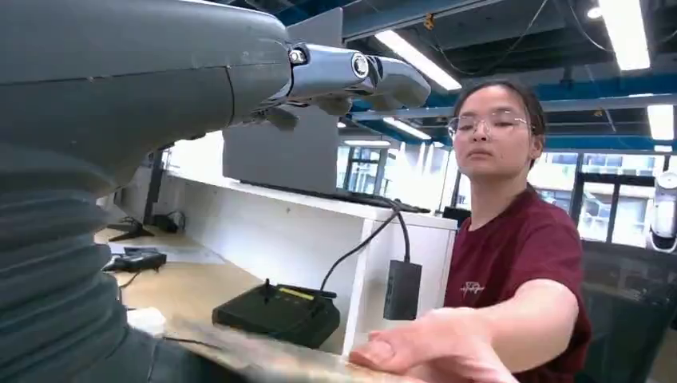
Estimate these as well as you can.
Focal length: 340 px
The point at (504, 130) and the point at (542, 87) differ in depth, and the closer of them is the point at (504, 130).
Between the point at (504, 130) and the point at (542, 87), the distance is 3.63m.
